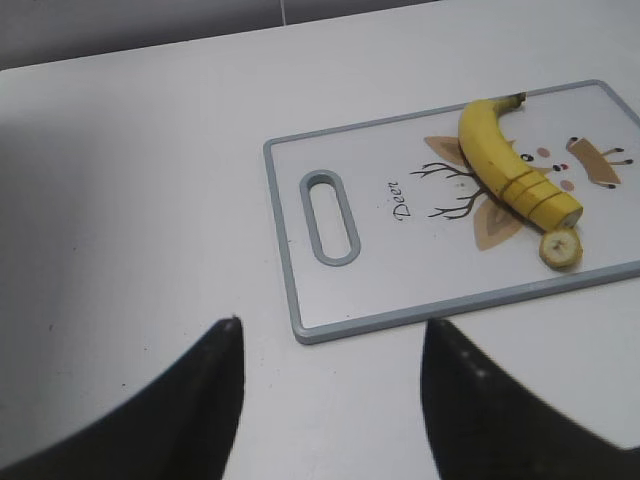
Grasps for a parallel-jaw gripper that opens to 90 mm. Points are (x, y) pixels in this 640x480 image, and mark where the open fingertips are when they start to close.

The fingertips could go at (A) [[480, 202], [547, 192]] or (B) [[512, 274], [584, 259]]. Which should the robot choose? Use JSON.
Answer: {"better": "A", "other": "off_balance"}

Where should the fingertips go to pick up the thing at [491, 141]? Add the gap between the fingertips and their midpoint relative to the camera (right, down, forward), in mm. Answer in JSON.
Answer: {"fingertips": [[447, 182], [531, 162]], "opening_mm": 78, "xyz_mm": [148, -44, 431]}

